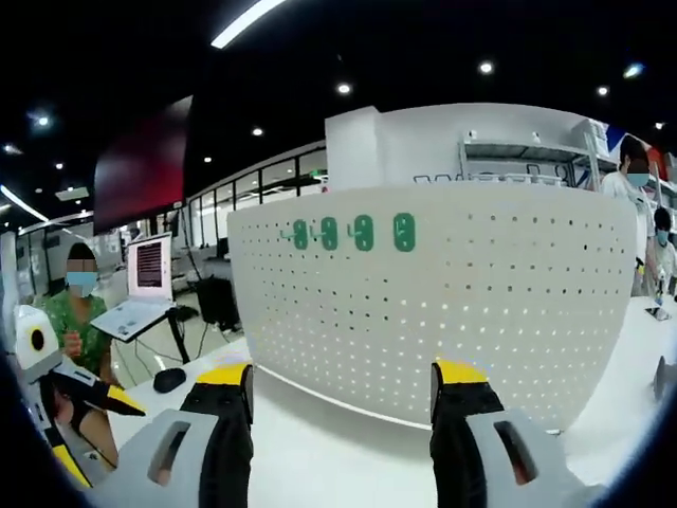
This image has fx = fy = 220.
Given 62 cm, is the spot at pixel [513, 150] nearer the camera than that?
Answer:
no
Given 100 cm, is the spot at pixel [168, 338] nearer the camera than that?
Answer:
no
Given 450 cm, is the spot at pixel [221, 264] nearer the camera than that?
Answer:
yes
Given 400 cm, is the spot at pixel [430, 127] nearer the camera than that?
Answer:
yes
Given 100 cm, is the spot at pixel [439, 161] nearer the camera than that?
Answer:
no
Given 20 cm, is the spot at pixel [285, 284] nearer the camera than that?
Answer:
no
